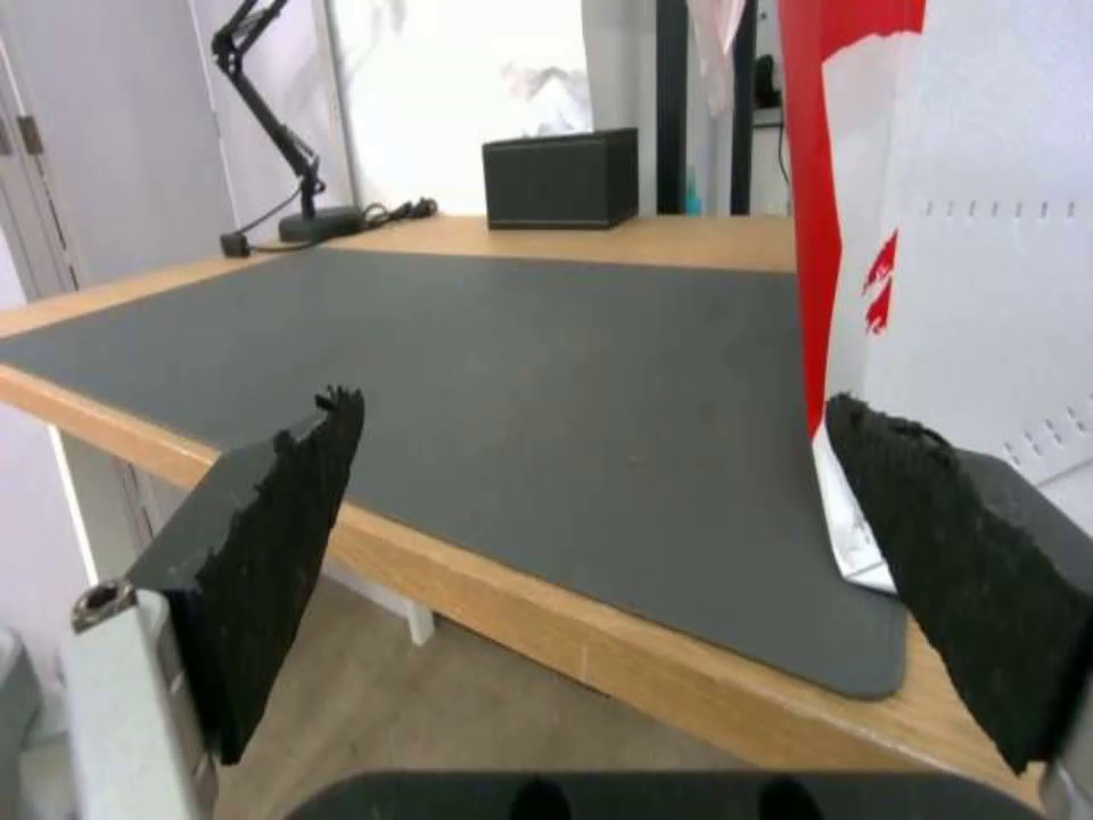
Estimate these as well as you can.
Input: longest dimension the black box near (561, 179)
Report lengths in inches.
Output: 8.9 in.
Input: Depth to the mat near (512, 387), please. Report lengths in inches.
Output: 15.5 in.
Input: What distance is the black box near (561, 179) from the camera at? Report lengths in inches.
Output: 30.8 in.
